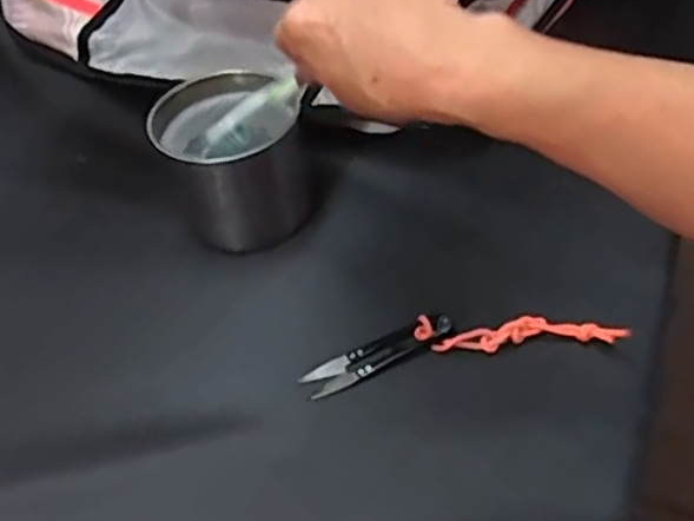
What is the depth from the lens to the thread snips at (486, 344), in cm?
49.2
